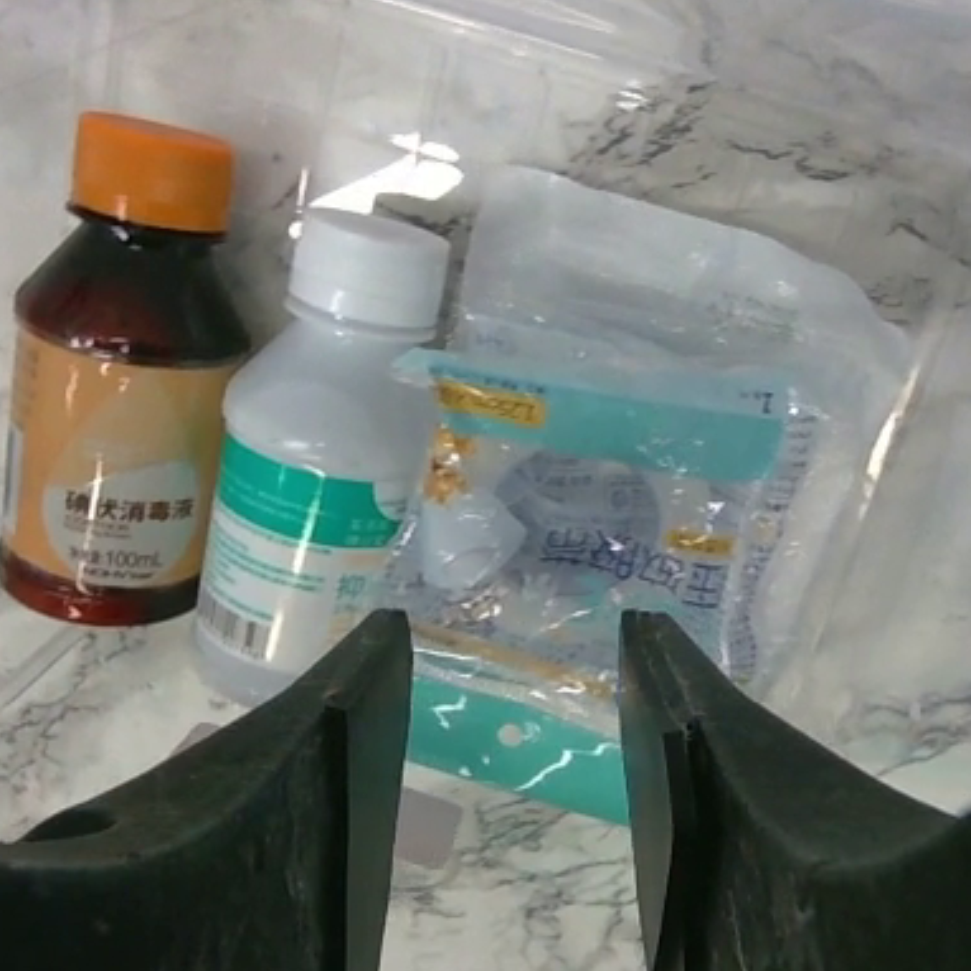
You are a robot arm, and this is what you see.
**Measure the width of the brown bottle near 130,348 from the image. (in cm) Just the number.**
3.8

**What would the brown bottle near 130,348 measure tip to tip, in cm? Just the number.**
9.9

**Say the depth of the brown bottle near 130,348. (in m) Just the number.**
0.187

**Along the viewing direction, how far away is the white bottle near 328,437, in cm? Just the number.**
18.6

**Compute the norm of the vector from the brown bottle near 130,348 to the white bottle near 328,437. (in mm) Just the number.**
41

